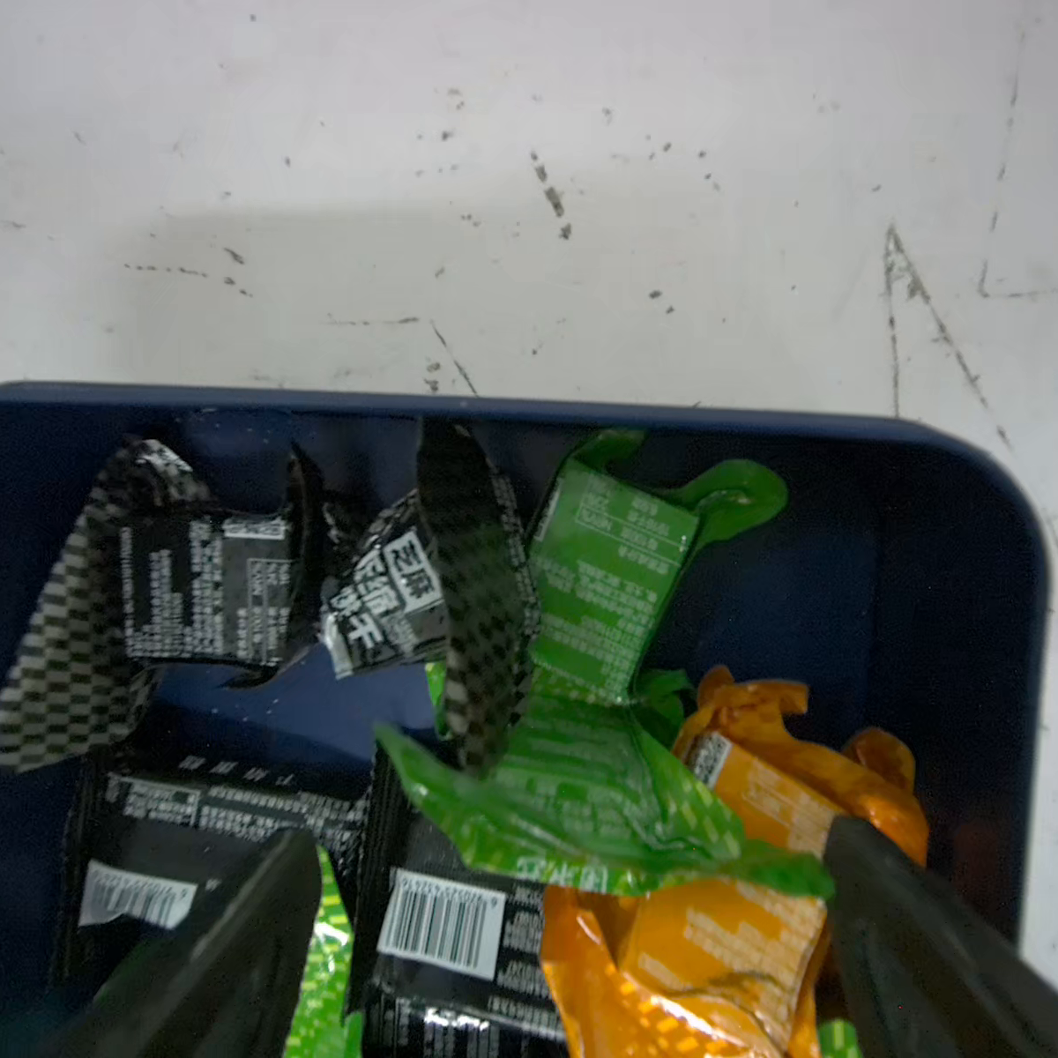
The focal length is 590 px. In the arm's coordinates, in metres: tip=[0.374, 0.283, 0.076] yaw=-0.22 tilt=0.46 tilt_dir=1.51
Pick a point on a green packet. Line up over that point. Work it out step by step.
Green packet: pixel (587, 813)
Going straight down, the gripper lands at: (569, 855)
Offset right in the image: about 0.003 m
Offset up in the image: about 0.004 m
Image right, in the arm's axes = (cos(yaw), sin(yaw)) = (cos(-0.22), sin(-0.22)) = (0.976, -0.218)
Image up, in the arm's axes = (-sin(yaw), cos(yaw)) = (0.218, 0.976)
Move = offset right * image right + offset up * image up = 0.003 * (0.976, -0.218) + 0.004 * (0.218, 0.976) = (0.004, 0.003) m
New position = tip + move = (0.374, 0.283) + (0.004, 0.003) = (0.378, 0.286) m
Length of the move = sqrt(0.004^2 + 0.003^2) = 0.005 m
Lined up before the move (within 0.02 m)? 0.005 < 0.02, so yes
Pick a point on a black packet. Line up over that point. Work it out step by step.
Black packet: pixel (446, 964)
Going straight down, the gripper lands at: (569, 855)
Offset right in the image: about -0.027 m
Offset up in the image: about -0.037 m
Image right, in the arm's axes = (cos(yaw), sin(yaw)) = (cos(-0.22), sin(-0.22)) = (0.976, -0.218)
Image up, in the arm's axes = (-sin(yaw), cos(yaw)) = (0.218, 0.976)
Move = offset right * image right + offset up * image up = -0.027 * (0.976, -0.218) + (-0.037) * (0.218, 0.976) = (-0.034, -0.030) m
New position = tip + move = (0.374, 0.283) + (-0.034, -0.030) = (0.340, 0.253) m
Length of the move = sqrt((-0.034)^2 + (-0.030)^2) = 0.045 m
Lined up before the move (within 0.02 m)? 0.045 >= 0.02, so no
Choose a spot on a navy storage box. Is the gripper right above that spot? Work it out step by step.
Navy storage box: pixel (882, 597)
Going straight down, the gripper lands at: (569, 855)
Offset right in the image: about 0.070 m
Offset up in the image: about 0.033 m
Image right, in the arm's axes = (cos(yaw), sin(yaw)) = (cos(-0.22), sin(-0.22)) = (0.976, -0.218)
Image up, in the arm's axes = (-sin(yaw), cos(yaw)) = (0.218, 0.976)
Move = offset right * image right + offset up * image up = 0.070 * (0.976, -0.218) + 0.033 * (0.218, 0.976) = (0.076, 0.017) m
New position = tip + move = (0.374, 0.283) + (0.076, 0.017) = (0.450, 0.300) m
Length of the move = sqrt(0.076^2 + 0.017^2) = 0.078 m
Lined up (within 0.02 m)? 0.078 >= 0.02, so no
